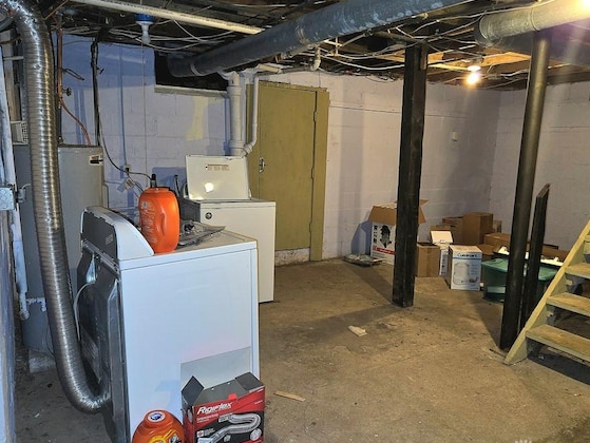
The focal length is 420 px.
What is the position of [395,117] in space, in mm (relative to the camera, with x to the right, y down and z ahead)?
(1205, -1250, 5067)

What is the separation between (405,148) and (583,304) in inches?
63.1

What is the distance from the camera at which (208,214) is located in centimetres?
313

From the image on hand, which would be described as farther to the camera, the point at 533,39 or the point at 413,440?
the point at 533,39

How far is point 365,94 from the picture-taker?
4.79 metres

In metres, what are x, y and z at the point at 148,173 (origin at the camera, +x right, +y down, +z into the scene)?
(-1.28, -0.42, 3.66)

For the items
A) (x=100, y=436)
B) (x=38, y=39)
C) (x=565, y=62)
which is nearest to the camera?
(x=38, y=39)

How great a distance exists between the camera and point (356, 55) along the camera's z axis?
360cm

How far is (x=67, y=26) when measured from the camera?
2903 millimetres

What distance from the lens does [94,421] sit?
6.66 feet

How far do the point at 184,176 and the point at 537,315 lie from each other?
2971mm

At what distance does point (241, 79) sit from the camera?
3.89m

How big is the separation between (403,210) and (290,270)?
4.92 ft

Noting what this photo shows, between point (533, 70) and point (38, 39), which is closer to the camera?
point (38, 39)

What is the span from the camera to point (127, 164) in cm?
354

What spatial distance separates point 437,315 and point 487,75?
2.62m

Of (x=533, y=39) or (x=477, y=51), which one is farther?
(x=477, y=51)

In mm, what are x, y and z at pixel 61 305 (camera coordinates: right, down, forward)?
(-989, 356, 1792)

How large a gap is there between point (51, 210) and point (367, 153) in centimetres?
381

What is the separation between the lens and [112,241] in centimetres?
165

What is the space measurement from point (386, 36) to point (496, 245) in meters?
2.85

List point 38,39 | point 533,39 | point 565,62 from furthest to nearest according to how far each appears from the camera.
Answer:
point 565,62 → point 533,39 → point 38,39

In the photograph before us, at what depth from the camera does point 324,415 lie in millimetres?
2124
